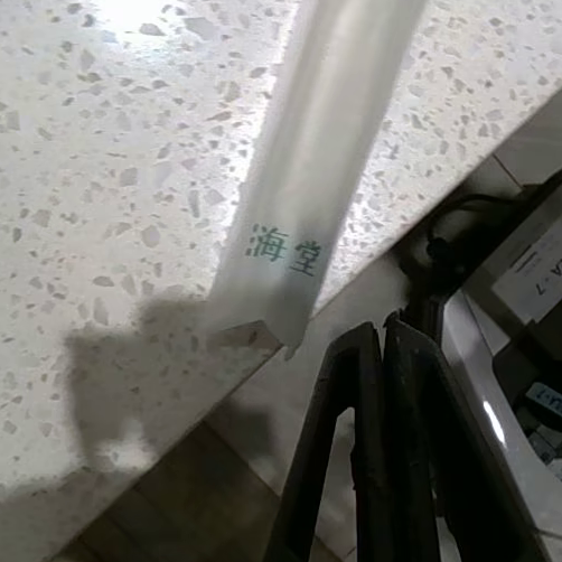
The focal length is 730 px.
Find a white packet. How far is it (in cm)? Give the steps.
Pixel: (362, 7)
Edge pixels: (264, 130), (362, 166)
Apparent span = √((362 − 264)² + (166 − 130)²) = 104 px
Actual span ≈ 3.0 cm
Distance = focal length × actual span ÷ apparent span = 730 × 3.0 ÷ 104 = 21.1 cm
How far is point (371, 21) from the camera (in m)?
0.196
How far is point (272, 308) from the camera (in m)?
0.195
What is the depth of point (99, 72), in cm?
20.6
